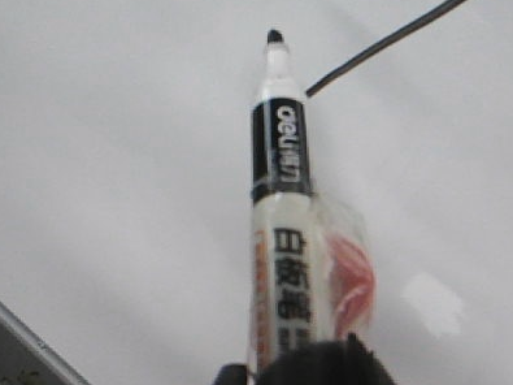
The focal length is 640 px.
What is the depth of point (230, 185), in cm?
28.6
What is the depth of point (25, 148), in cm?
33.2
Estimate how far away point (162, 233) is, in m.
0.302
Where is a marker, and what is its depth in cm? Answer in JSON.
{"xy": [286, 284], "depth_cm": 13.2}
